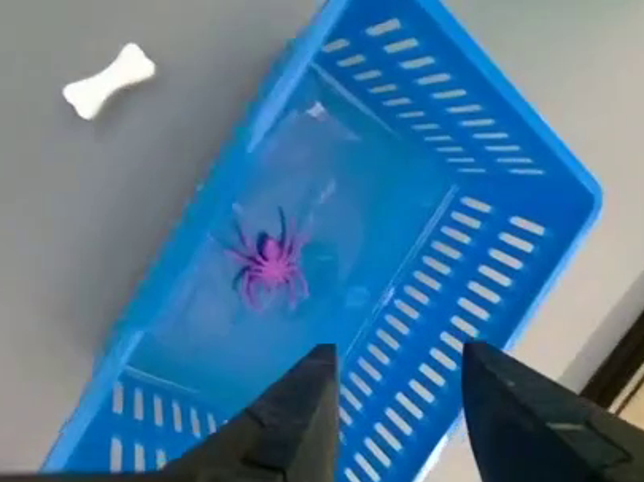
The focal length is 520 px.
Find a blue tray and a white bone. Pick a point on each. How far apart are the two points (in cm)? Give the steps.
Blue tray: pixel (476, 272), depth ≈ 19.0 cm
White bone: pixel (110, 83), depth ≈ 14.3 cm
Gap across the image ≈ 12.4 cm
Depth gap = 19.0 − 14.3 = 4.7 cm
Distance = √(gap across the image² + depth gap²) = √(12.4² + 4.7²) = 13.3 cm
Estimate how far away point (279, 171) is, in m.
0.17
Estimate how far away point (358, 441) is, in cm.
19.8
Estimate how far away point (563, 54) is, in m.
0.21
